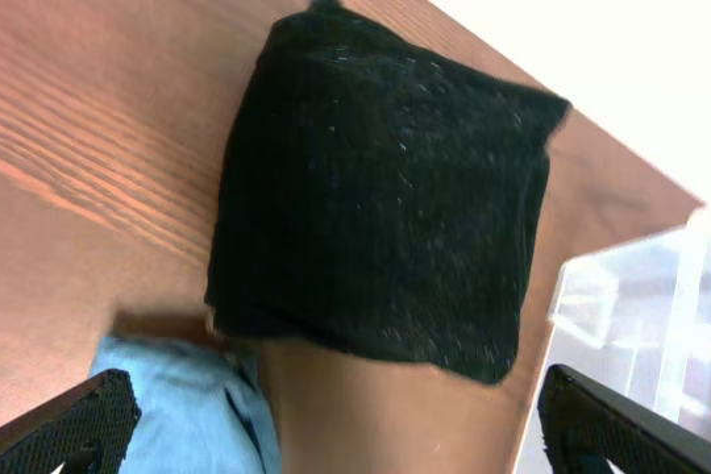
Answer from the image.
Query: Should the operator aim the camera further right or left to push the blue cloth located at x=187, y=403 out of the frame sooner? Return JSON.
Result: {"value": "right"}
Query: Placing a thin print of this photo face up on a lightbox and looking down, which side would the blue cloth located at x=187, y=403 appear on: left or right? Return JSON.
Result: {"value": "left"}
